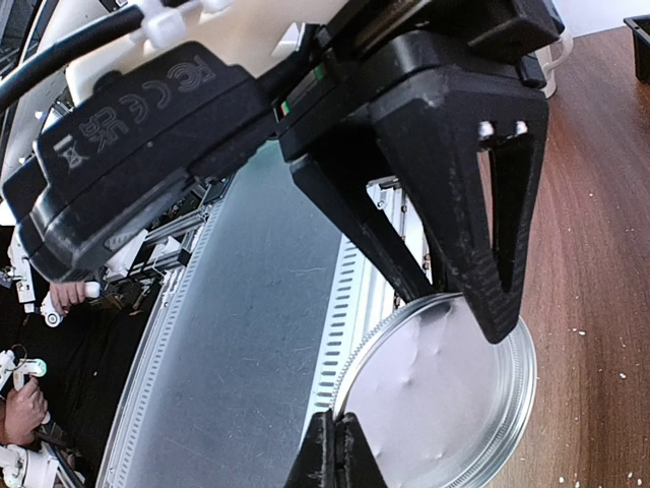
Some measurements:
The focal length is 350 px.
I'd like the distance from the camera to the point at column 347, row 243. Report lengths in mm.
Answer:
around 429 mm
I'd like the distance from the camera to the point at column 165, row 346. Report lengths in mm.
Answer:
around 547 mm
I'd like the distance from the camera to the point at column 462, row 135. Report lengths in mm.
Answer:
around 64 mm
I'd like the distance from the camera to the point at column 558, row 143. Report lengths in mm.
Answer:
around 327 mm
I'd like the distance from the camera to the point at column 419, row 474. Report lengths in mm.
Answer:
around 105 mm
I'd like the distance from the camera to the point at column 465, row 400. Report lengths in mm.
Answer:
around 114 mm
